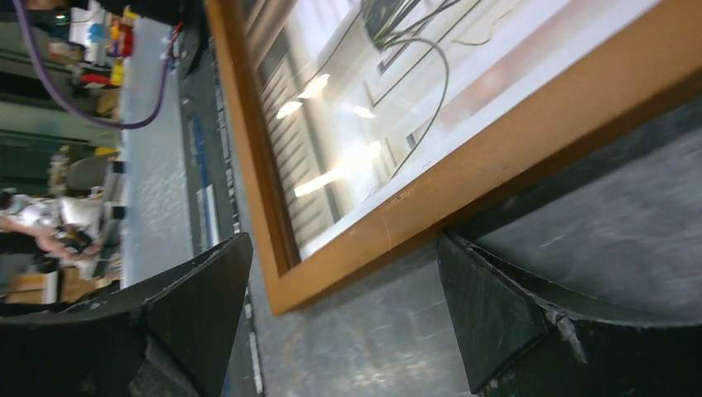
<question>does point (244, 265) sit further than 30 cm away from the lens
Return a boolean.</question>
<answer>False</answer>
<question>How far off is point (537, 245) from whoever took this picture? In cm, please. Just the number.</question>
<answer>12.5</answer>
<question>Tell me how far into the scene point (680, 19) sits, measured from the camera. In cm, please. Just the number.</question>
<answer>8.8</answer>
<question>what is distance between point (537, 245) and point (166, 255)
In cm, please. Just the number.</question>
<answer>47.8</answer>
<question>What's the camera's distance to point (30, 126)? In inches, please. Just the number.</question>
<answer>152.2</answer>
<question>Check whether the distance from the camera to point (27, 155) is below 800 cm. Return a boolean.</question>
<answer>True</answer>
